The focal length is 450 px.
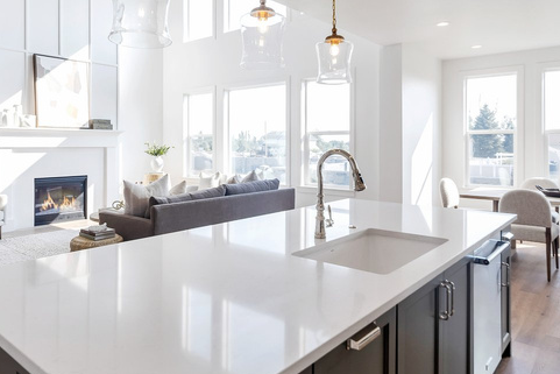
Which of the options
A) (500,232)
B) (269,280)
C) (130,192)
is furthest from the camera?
(130,192)

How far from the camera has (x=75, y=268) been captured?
1.51 m

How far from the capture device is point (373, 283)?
138 cm

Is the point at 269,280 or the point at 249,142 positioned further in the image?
the point at 249,142

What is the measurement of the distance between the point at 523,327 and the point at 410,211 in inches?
51.8

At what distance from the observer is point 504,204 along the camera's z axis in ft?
15.1

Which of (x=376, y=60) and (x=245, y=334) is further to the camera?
(x=376, y=60)

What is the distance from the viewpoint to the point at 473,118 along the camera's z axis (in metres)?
6.77

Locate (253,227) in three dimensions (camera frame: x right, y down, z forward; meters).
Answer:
(-0.14, 0.19, 2.27)

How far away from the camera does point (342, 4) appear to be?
4.05m

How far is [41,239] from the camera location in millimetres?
5716

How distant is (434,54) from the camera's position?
640 cm

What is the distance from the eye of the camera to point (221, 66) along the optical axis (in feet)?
25.8

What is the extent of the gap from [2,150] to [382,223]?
19.6 ft

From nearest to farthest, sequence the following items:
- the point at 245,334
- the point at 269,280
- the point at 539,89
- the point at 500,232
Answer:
the point at 245,334, the point at 269,280, the point at 500,232, the point at 539,89

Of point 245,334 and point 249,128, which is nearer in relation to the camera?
point 245,334

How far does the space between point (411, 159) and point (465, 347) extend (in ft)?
14.1

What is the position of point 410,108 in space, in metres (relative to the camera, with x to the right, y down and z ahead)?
(1.69, -1.06, 5.94)

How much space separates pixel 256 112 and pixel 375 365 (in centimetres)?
661

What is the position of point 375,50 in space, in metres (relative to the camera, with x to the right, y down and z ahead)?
(1.31, -1.93, 6.18)

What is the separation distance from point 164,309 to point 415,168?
5.47m

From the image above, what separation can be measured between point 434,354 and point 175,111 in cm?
769

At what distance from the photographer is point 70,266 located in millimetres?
1541
